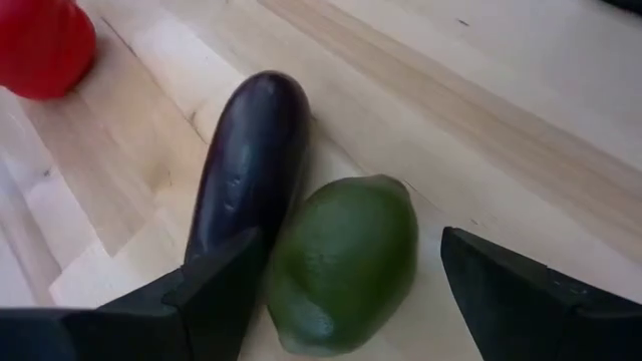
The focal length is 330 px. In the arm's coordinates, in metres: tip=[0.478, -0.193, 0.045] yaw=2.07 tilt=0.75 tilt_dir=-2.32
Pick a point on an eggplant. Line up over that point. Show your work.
Eggplant: pixel (246, 166)
Where the gripper would land: (353, 240)
Offset right in the picture ≈ -0.047 m
Offset up in the picture ≈ 0.036 m
Picture right, in the arm's axes = (cos(yaw), sin(yaw)) = (cos(2.07), sin(2.07)) = (-0.479, 0.878)
Picture up, in the arm's axes = (-sin(yaw), cos(yaw)) = (-0.878, -0.479)
Move = offset right × picture right + offset up × picture up = -0.047 × (-0.479, 0.878) + 0.036 × (-0.878, -0.479) = (-0.009, -0.059) m
New position = tip + move = (0.478, -0.193) + (-0.009, -0.059) = (0.469, -0.252) m
Length of the move = √((-0.009)² + (-0.059)²) = 0.060 m
Lined up before the move (within 0.02 m)? 0.060 ≥ 0.02, so no
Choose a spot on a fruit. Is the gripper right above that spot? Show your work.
Fruit: pixel (341, 263)
Where the gripper would land: (353, 240)
Offset right in the picture ≈ -0.004 m
Offset up in the picture ≈ -0.007 m
Picture right, in the arm's axes = (cos(yaw), sin(yaw)) = (cos(2.07), sin(2.07)) = (-0.479, 0.878)
Picture up, in the arm's axes = (-sin(yaw), cos(yaw)) = (-0.878, -0.479)
Move = offset right × picture right + offset up × picture up = -0.004 × (-0.479, 0.878) + (-0.007) × (-0.878, -0.479) = (0.008, 0.000) m
New position = tip + move = (0.478, -0.193) + (0.008, 0.000) = (0.486, -0.193) m
Length of the move = √(0.008² + 0.000²) = 0.008 m
Lined up (within 0.02 m)? 0.008 < 0.02, so yes
